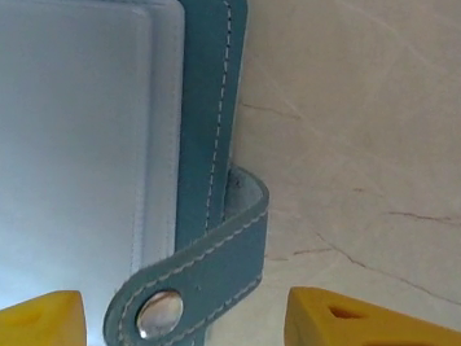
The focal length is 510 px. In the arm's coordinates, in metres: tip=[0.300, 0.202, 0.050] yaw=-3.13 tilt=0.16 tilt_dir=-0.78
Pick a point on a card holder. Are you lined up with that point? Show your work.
Card holder: pixel (214, 254)
Going straight down, the gripper lands at: (185, 307)
Error right in the picture ~ 0.005 m
Error up in the picture ~ 0.007 m
Picture right, in the arm's axes = (cos(yaw), sin(yaw)) = (cos(-3.13), sin(-3.13)) = (-1.000, -0.012)
Picture up, in the arm's axes = (-sin(yaw), cos(yaw)) = (0.012, -1.000)
Move = error right * picture right + error up * picture up = 0.005 * (-1.000, -0.012) + 0.007 * (0.012, -1.000) = (-0.005, -0.007) m
Target = tip + move = (0.300, 0.202) + (-0.005, -0.007) = (0.295, 0.195) m
Length of the move = sqrt((-0.005)**2 + (-0.007)**2) = 0.009 m
Lined up (within 0.02 m)? 0.009 < 0.02, so yes
